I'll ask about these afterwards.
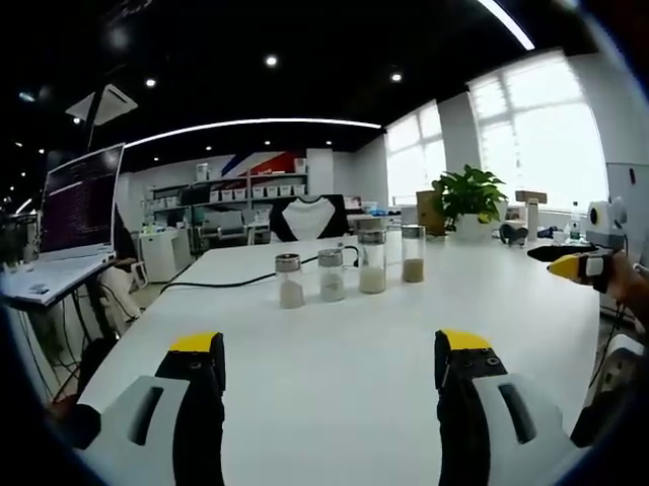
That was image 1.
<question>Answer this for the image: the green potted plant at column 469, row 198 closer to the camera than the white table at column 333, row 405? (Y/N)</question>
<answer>N</answer>
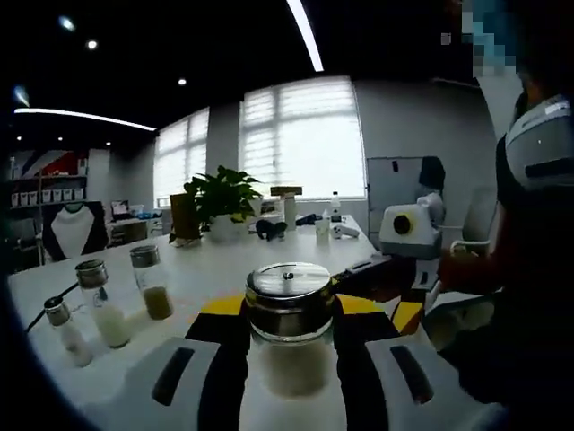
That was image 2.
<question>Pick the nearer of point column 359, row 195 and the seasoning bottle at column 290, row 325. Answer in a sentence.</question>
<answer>Comparing point column 359, row 195 with the seasoning bottle at column 290, row 325, the nearer to the camera is the seasoning bottle at column 290, row 325.</answer>
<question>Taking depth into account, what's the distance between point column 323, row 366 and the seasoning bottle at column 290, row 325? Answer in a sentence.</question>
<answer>Point column 323, row 366 and the seasoning bottle at column 290, row 325 are 0.5 ft apart.</answer>
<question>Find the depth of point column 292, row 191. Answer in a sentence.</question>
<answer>The distance between the lens and point column 292, row 191 is 6.0 ft.</answer>
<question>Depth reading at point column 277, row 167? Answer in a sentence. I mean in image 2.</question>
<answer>By my estimate, point column 277, row 167 is 8.1 ft from the camera.</answer>
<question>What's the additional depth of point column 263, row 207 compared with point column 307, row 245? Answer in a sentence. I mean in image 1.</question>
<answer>Point column 263, row 207 sits deeper in the scene than point column 307, row 245, by 12.5 ft.</answer>
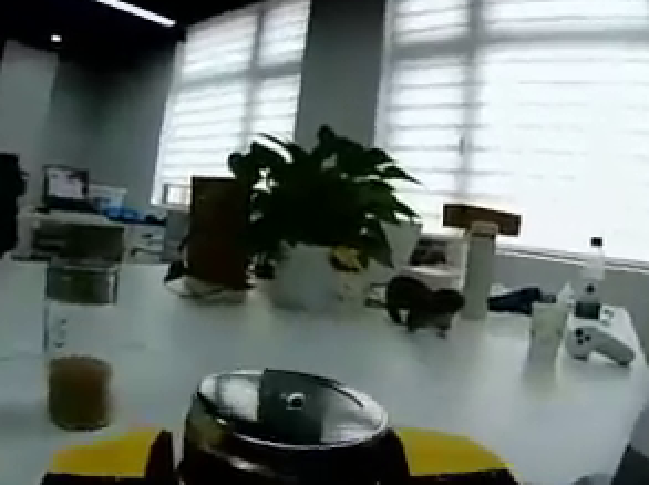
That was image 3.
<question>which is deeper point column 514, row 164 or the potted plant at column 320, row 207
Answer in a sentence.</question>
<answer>Seen from the camera, of point column 514, row 164 and the potted plant at column 320, row 207 the further one is point column 514, row 164.</answer>
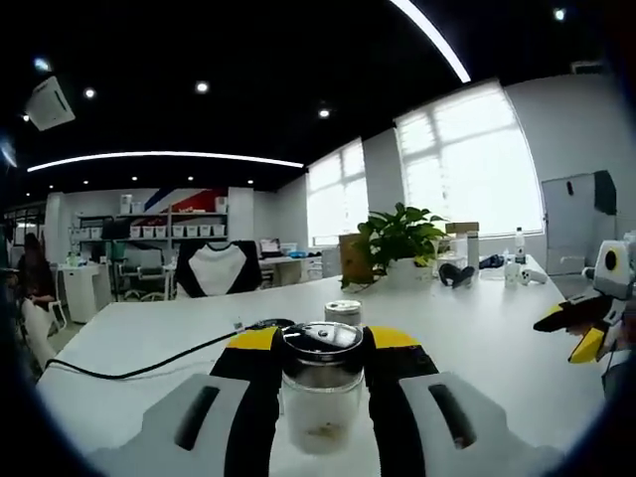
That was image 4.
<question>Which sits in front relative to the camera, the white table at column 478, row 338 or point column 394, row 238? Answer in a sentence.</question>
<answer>Between the white table at column 478, row 338 and point column 394, row 238, the one more in the foreground is the white table at column 478, row 338.</answer>
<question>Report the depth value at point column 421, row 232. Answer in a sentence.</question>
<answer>The distance between the lens and point column 421, row 232 is 2.5 ft.</answer>
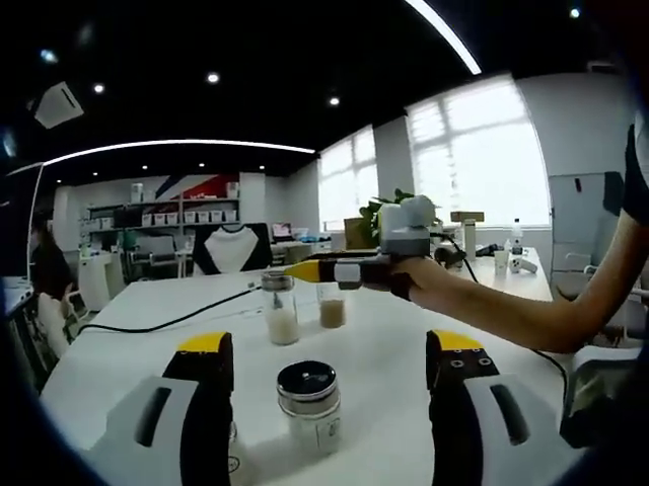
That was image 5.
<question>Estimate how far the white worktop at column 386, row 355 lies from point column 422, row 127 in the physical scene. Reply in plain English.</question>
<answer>Straight-line distance, point column 422, row 127 to the white worktop at column 386, row 355: 9.6 ft.</answer>
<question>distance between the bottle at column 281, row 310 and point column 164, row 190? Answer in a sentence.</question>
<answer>Taking depth into account, the bottle at column 281, row 310 and point column 164, row 190 are 17.9 ft apart.</answer>
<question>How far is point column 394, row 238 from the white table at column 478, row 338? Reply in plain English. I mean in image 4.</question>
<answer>Straight-line distance, point column 394, row 238 to the white table at column 478, row 338: 1.9 ft.</answer>
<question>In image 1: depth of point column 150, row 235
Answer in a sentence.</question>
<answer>The distance from the camera to point column 150, row 235 comes out to 7.5 ft.</answer>
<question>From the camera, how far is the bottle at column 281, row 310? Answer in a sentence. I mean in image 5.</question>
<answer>The depth at the bottle at column 281, row 310 is 1.1 ft.</answer>
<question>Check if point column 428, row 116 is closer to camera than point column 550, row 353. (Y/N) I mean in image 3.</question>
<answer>N</answer>
